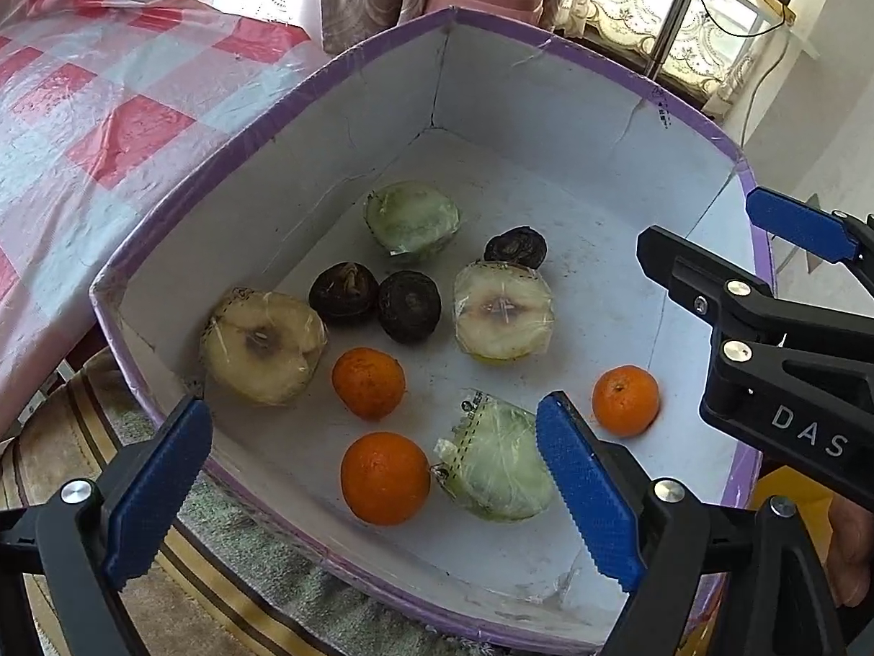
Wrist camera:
1. Please check if the dark round fruit near 407,302's width goes beyond 0.06 metres.
A. No B. Yes
A
